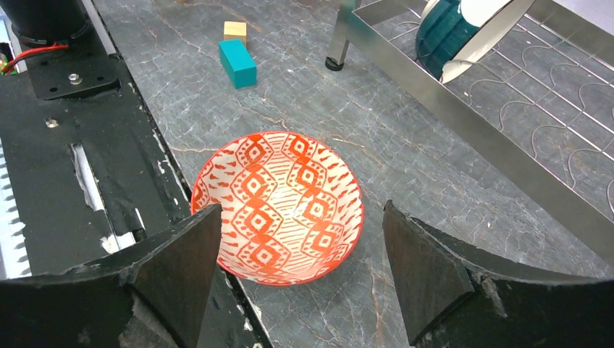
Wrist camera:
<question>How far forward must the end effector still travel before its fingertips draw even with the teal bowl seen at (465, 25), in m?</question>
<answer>0.184 m</answer>
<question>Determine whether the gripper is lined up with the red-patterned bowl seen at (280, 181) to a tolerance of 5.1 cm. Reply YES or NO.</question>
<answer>NO</answer>
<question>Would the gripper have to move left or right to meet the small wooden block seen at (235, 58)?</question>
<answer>Left</answer>
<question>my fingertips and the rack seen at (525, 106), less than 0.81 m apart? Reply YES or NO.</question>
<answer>YES</answer>
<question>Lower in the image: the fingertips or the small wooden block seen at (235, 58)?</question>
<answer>The fingertips</answer>
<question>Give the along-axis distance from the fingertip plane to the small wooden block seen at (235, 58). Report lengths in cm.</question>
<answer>22.3 cm</answer>
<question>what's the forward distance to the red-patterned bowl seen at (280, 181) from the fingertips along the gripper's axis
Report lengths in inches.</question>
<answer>3.2 in</answer>
